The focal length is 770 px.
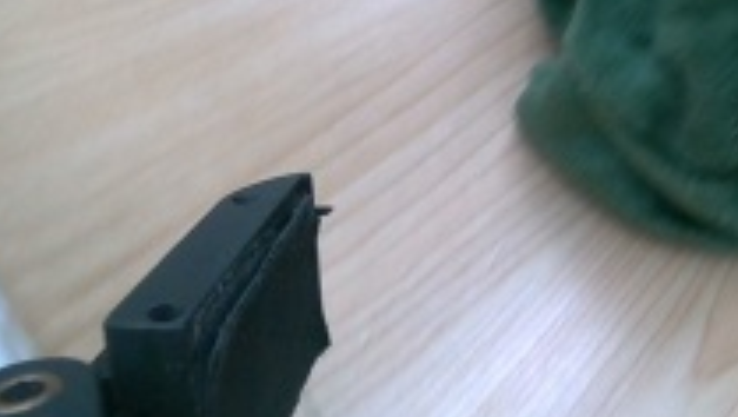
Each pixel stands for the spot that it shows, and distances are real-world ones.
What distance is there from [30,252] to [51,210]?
0.046ft

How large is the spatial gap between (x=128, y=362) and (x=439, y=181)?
0.548ft

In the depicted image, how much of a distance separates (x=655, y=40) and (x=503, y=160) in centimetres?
6.6

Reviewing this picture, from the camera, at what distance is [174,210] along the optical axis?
0.237 meters

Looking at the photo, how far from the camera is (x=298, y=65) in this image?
261mm

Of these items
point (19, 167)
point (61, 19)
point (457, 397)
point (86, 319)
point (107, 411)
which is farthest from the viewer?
point (61, 19)

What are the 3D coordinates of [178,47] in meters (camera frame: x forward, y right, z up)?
(0.270, -0.063, 0.055)

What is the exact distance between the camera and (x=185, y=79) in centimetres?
26.2

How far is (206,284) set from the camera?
76mm

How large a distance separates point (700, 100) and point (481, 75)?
0.091 m

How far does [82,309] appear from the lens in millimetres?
223

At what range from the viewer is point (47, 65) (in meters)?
0.272

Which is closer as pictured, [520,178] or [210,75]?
[520,178]

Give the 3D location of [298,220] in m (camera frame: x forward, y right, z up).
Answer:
(0.097, -0.008, -0.001)

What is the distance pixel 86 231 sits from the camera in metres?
0.237

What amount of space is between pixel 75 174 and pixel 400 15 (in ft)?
0.380

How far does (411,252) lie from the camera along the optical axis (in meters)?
0.220

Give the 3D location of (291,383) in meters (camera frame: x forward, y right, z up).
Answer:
(0.095, -0.009, -0.021)

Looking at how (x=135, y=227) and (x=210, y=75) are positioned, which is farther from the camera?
(x=210, y=75)

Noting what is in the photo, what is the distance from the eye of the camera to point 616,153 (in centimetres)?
20.5

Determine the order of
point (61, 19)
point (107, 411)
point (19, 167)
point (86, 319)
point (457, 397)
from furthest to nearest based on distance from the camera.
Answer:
point (61, 19)
point (19, 167)
point (86, 319)
point (457, 397)
point (107, 411)

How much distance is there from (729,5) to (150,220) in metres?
0.169
